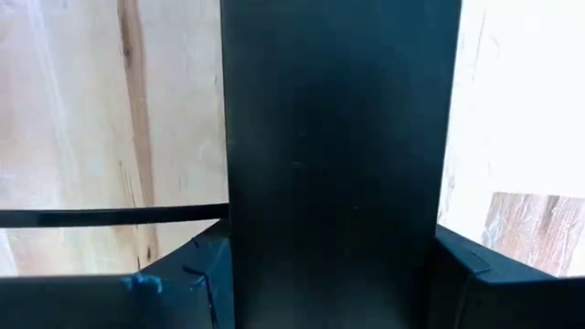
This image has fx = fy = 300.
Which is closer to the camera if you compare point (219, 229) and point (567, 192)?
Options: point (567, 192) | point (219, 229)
point (219, 229)
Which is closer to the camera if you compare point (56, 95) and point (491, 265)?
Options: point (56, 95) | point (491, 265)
point (491, 265)
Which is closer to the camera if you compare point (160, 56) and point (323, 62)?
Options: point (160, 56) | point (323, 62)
point (323, 62)
